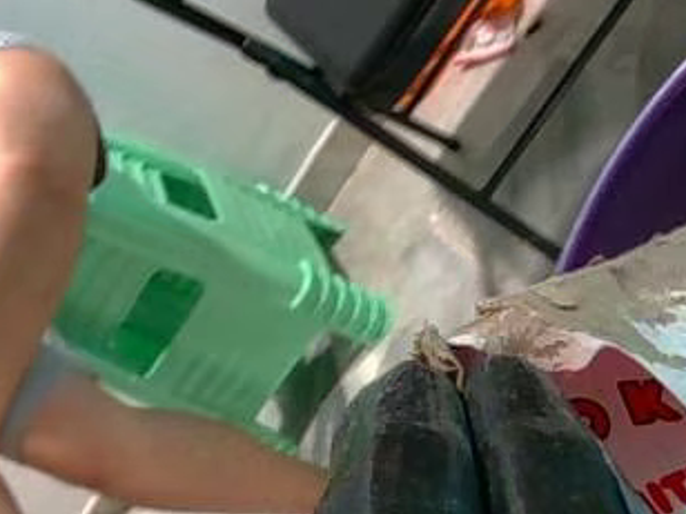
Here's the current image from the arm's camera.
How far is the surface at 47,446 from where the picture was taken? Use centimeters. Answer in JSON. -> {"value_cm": 94.8}
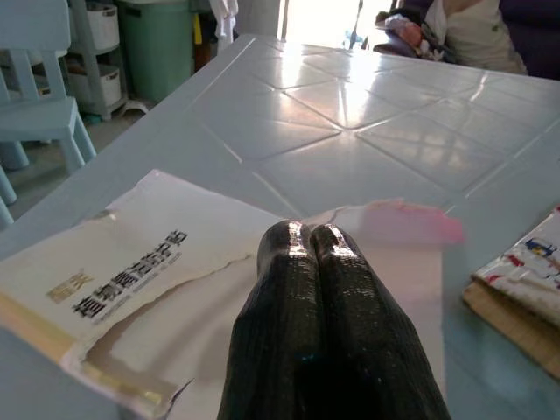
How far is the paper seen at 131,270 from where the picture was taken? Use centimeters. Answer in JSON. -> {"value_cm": 14.2}
